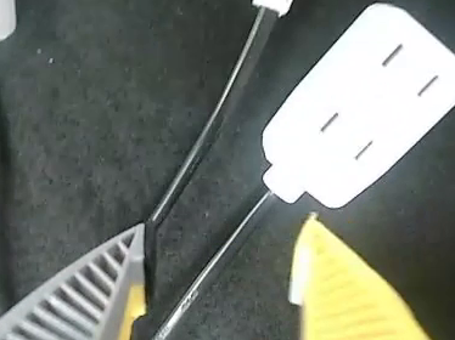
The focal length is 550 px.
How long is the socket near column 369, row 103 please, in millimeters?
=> I'd put the socket near column 369, row 103 at 57 mm.
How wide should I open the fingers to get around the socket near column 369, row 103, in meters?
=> Around 0.032 m across.
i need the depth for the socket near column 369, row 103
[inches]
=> Around 5.5 in.
